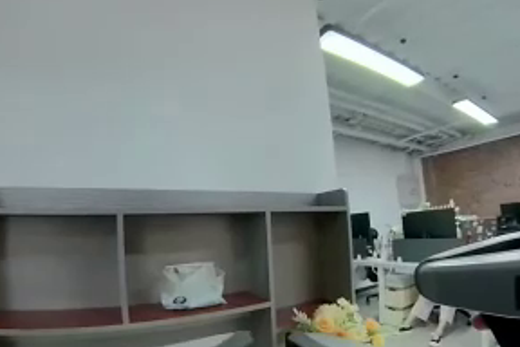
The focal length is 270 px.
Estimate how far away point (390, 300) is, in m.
2.812
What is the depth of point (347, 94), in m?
3.158
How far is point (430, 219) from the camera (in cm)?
244.4
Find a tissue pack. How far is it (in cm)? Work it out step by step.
Location: (194, 282)
Opposite edges: (159, 286), (222, 286)
Size in the image = 222 - 159 = 63 px
True size ≈ 13.3 cm
Distance from the camera = focal length × true size / size in the image = 270 × 13.3 / 63 = 57.0 cm
